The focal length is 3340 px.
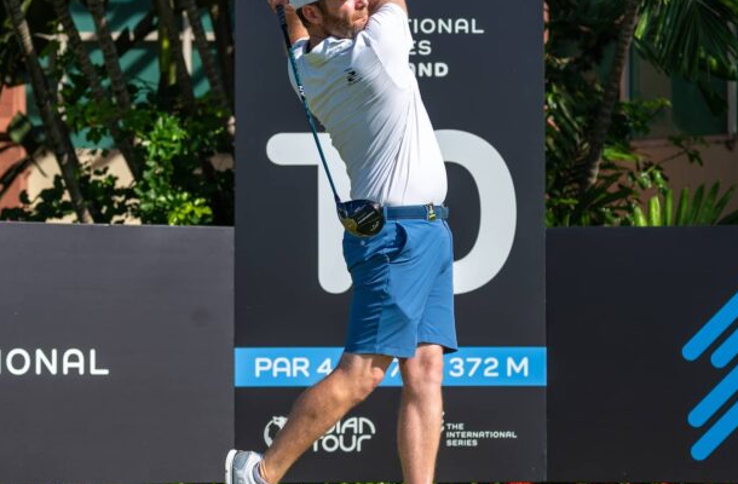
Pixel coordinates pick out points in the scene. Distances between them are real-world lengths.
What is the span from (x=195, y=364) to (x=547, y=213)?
6.12m

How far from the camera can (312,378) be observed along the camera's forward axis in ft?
47.3

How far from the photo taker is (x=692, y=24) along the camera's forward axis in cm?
1869

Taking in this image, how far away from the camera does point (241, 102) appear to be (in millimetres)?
14567

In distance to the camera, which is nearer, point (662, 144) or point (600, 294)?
point (600, 294)

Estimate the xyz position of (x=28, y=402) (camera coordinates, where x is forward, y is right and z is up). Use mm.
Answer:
(14363, -1465, -690)

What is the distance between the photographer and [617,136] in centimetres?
2330

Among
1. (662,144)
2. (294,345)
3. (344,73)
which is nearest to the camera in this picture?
(344,73)

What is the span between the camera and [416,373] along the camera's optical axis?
10.7 metres

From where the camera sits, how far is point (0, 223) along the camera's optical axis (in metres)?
14.3

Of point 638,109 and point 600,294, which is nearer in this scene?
point 600,294

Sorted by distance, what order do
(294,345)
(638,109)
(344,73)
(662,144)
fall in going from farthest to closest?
1. (662,144)
2. (638,109)
3. (294,345)
4. (344,73)

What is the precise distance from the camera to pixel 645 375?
15075 mm

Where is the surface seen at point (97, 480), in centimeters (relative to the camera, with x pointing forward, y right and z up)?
(1454, -118, -104)

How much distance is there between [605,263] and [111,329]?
2.27 m

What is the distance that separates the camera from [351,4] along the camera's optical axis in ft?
34.7

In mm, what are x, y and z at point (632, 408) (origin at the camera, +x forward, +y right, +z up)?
(15075, 1184, -749)

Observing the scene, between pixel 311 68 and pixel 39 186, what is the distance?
19.7 meters

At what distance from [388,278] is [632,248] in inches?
190

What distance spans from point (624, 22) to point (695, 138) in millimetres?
4056

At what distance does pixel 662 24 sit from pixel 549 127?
2979mm

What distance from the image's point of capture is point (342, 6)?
10559 mm

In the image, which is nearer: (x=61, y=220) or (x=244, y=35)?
(x=244, y=35)
